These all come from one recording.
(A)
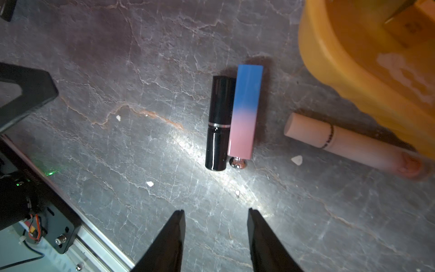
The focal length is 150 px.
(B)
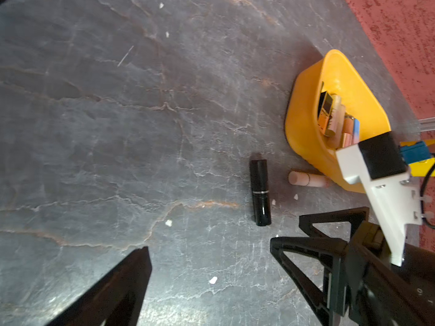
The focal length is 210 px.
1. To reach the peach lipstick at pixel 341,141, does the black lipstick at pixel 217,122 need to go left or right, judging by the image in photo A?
right
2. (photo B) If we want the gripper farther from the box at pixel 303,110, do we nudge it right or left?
left
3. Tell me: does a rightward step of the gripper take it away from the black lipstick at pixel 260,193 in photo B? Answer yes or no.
No
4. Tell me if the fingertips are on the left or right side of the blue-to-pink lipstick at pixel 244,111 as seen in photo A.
left
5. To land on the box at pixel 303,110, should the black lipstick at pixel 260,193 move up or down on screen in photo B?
up
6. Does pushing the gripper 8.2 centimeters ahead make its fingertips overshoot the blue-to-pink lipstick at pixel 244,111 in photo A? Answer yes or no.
Yes
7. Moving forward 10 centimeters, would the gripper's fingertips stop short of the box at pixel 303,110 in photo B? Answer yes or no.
Yes
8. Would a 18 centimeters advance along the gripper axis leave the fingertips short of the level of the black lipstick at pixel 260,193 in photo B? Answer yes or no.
No
